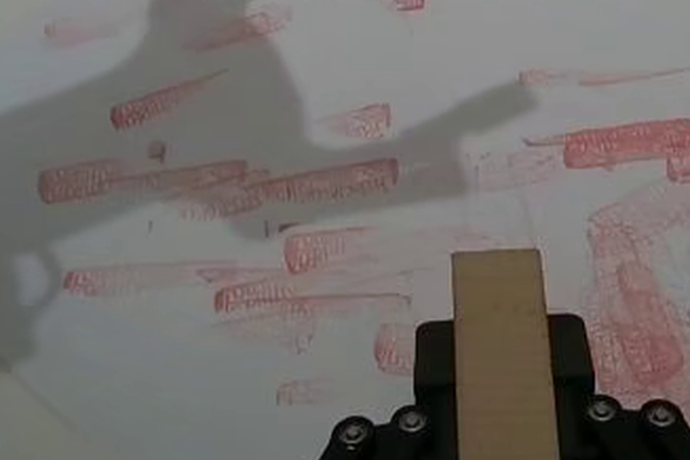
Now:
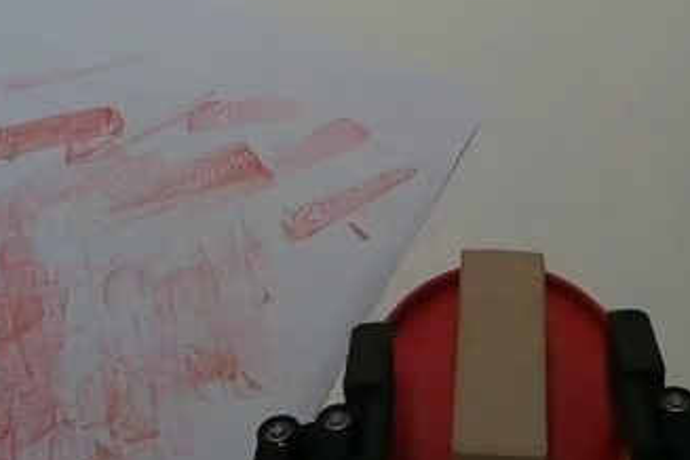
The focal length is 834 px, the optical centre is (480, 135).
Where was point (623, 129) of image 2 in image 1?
out of view
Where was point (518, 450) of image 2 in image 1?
moved
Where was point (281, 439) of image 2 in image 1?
on the gripper
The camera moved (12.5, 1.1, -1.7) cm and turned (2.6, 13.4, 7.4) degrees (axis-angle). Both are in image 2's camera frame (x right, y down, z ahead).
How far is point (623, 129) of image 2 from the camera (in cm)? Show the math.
Match in image 1: out of view, so can't triangulate
Estimated depth ≈ 26.2 cm
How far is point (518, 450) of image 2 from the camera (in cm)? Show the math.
Match in image 1: it moved, so can't triangulate
Estimated depth ≈ 14.8 cm
